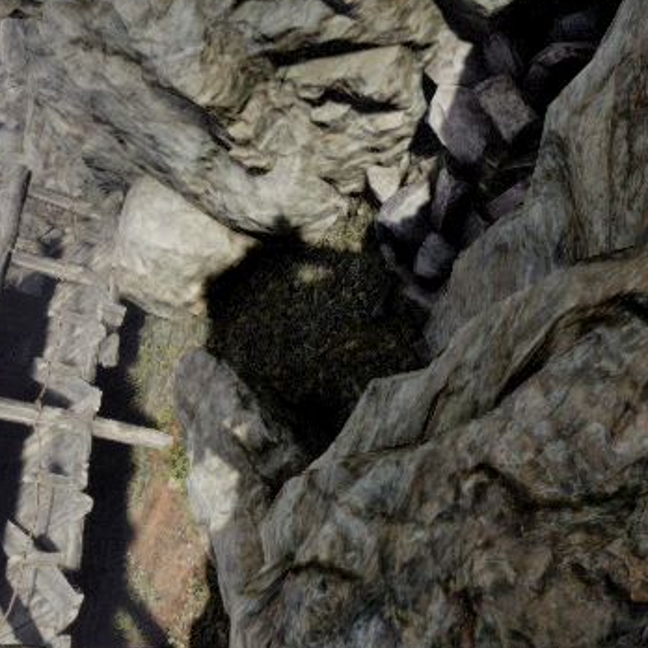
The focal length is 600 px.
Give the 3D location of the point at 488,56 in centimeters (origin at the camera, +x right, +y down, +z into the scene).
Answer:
(268, -430, 932)

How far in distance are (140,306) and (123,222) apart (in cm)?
220

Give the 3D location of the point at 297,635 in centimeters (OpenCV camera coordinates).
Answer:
(-10, 129, 251)

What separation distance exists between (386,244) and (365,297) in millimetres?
1488

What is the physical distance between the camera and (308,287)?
501 inches

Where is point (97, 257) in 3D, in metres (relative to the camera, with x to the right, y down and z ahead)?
(-5.84, -1.76, 17.19)

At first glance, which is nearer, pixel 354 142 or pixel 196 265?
pixel 354 142

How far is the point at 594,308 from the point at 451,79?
869 centimetres

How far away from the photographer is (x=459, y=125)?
9.17 meters

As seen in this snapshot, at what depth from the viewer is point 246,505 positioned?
7.74 meters

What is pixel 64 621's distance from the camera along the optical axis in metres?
11.3

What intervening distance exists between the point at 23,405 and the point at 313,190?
7240mm

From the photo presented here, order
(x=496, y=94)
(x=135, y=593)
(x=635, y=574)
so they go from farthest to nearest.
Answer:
(x=135, y=593)
(x=496, y=94)
(x=635, y=574)

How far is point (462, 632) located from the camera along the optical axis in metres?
1.88

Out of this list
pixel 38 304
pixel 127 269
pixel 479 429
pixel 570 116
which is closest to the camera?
pixel 479 429

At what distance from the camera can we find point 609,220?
3420 millimetres

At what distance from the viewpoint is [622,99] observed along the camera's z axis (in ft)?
11.6

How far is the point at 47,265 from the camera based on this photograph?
1577cm

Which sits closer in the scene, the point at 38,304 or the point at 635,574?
the point at 635,574

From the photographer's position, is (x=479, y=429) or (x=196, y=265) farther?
(x=196, y=265)

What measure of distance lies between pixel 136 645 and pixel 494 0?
14106 mm

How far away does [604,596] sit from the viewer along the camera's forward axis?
1.63 m

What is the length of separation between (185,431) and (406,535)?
8290mm
